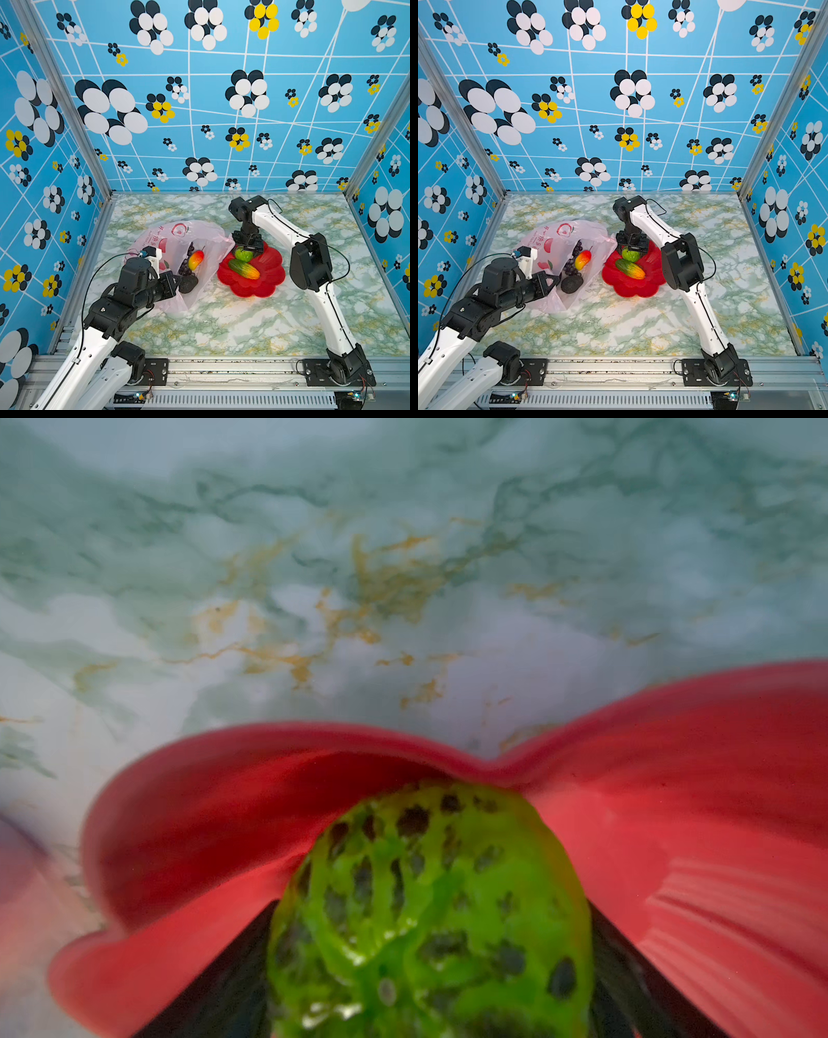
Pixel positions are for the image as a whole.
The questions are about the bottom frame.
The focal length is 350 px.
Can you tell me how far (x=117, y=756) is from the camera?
0.120 m

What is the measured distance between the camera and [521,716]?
99 mm

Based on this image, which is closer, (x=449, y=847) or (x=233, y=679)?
(x=449, y=847)

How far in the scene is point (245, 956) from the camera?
72 millimetres

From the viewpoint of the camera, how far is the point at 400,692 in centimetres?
9.8

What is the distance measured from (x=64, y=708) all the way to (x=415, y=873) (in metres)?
0.121

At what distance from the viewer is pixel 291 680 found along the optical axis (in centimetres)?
9.9

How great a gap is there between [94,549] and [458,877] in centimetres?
11.0

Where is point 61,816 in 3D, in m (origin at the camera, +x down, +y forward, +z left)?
(0.032, 0.138, 0.134)

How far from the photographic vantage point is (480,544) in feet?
0.252

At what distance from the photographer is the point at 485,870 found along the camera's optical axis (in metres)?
0.065

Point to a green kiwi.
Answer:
(429, 928)

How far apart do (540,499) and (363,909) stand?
86 millimetres

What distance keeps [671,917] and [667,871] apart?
0.084 feet

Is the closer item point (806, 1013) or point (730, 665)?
point (730, 665)

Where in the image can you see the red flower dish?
[708, 847]

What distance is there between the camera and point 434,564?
0.262 ft

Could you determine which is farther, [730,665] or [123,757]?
[123,757]

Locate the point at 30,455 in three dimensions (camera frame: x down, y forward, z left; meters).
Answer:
(-0.054, 0.076, 0.082)
